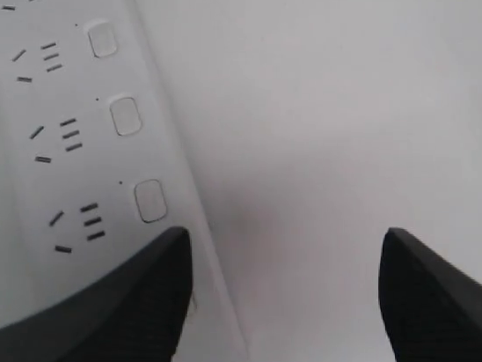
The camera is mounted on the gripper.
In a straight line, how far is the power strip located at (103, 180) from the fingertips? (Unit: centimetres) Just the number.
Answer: 10.7
